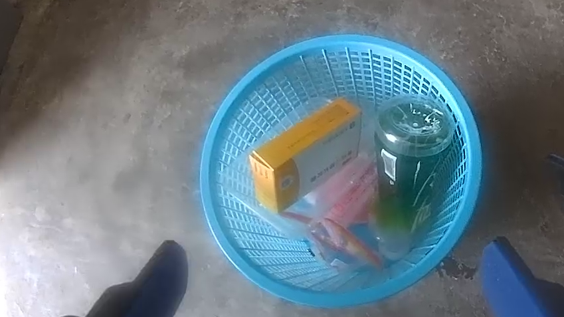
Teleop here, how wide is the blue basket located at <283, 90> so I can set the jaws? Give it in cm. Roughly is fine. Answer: Something like 25 centimetres.
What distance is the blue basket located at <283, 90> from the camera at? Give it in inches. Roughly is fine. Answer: The depth is 17 inches.
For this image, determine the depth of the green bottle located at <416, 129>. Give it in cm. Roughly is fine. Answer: Its depth is about 35 centimetres.
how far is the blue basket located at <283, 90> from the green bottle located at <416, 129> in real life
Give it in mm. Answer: Close to 153 millimetres.
